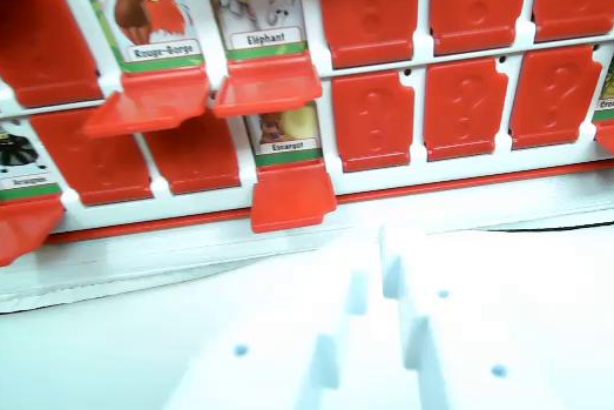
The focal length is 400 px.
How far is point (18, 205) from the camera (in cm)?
14.9
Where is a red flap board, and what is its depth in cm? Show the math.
Position in the image: (343, 92)
Edges: (334, 124), (413, 117)
Span in pixels = sqrt((413 - 334)^2 + (124 - 117)^2) = 79 px
Real span ≈ 2.8 cm
Depth = focal length * real span / span in pixels = 400 * 2.8 / 79 = 14.2 cm
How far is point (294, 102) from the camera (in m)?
0.103
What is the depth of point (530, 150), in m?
0.156
